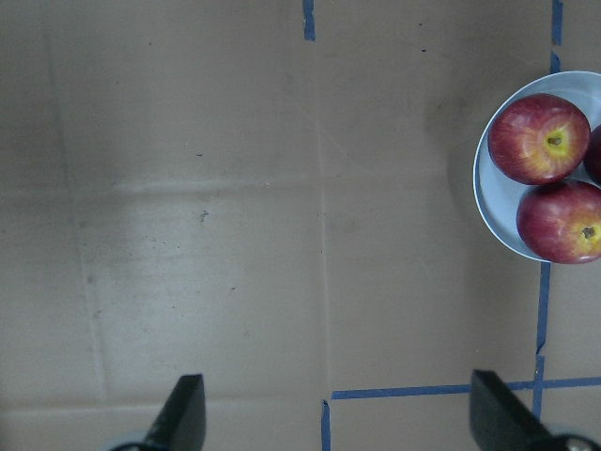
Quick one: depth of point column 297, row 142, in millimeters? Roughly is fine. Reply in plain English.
It's about 431 mm away.
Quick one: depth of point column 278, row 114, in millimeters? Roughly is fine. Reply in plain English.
It's about 426 mm away.
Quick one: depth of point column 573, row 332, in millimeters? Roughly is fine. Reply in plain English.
It's about 468 mm away.
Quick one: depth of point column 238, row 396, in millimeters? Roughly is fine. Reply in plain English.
It's about 481 mm away.
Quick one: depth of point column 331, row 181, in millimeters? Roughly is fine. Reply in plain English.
It's about 438 mm away.
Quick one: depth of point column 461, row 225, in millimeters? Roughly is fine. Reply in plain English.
It's about 447 mm away.
